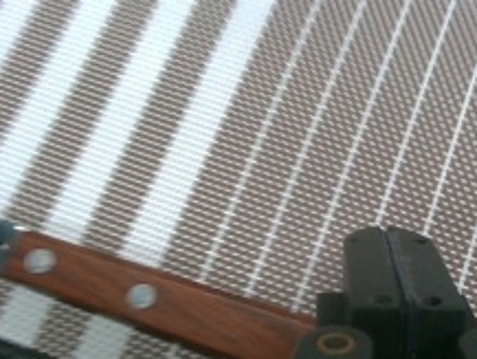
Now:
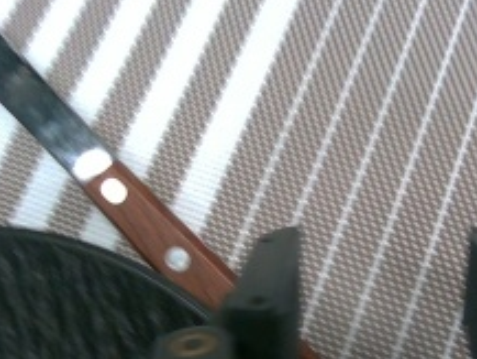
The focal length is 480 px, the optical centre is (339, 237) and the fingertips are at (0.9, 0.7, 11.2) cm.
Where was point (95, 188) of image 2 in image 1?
[14, 266]
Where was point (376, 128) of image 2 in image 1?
[341, 181]
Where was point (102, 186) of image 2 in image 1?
[23, 261]
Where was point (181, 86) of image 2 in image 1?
[113, 157]
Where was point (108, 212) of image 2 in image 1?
[37, 282]
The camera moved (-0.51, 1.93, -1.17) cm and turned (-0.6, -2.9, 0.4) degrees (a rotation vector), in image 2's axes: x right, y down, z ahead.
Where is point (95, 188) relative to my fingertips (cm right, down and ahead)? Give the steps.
Same point in image 1: (14, 266)
Lens distortion: small
With the camera's turn undone = (14, 266) rotated by (0.6, 2.9, -0.4) degrees = (49, 262)
Disparity in y = 262 - 188 = 74 px
Pixels from centre = 262 - 237 = 25 px
Depth = (focal length * move down - pixels from centre * move ahead) / disparity = (480 * 1.93 - 25 * (-1.17)) / 74 = (926.4 - (-29.25)) / 74 = 955.65 / 74 = 12.9 cm
Right of the camera = (x - centre x) * depth / focal length = (95 - 339) * 12.9 / 480 = -6.6 cm
Down from the camera = (y - centre y) * depth / focal length = (188 - 237) * 12.9 / 480 = -1.3 cm
From the fingertips = (right, down, depth) - fingertips = (-6.6, -1.3, 12.9) - (0.9, 0.7, 11.2) = (-7.5, -2.0, 1.7) cm
Between the fingers? no
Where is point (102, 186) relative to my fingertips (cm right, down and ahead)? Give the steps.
Same point in image 1: (23, 261)
Lens distortion: small
With the camera's turn undone = (23, 261) rotated by (0.6, 2.9, -0.4) degrees = (57, 257)
Disparity in y = 257 - 186 = 71 px
Pixels from centre = 257 - 237 = 20 px
Depth = (focal length * move down - pixels from centre * move ahead) / disparity = (480 * 1.93 - 20 * (-1.17)) / 71 = (926.4 - (-23.4)) / 71 = 949.8 / 71 = 13.4 cm
Right of the camera = (x - centre x) * depth / focal length = (102 - 339) * 13.4 / 480 = -6.6 cm
Down from the camera = (y - centre y) * depth / focal length = (186 - 237) * 13.4 / 480 = -1.4 cm
From the fingertips = (right, down, depth) - fingertips = (-6.6, -1.4, 13.4) - (0.9, 0.7, 11.2) = (-7.5, -2.1, 2.2) cm
Between the fingers? no
